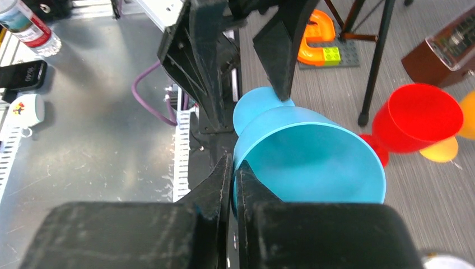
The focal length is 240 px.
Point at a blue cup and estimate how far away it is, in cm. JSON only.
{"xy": [317, 165], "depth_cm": 16.6}
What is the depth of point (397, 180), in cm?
42.6
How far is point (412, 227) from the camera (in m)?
0.396
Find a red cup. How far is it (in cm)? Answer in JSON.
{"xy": [419, 117], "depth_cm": 34.3}
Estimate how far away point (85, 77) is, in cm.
55.5
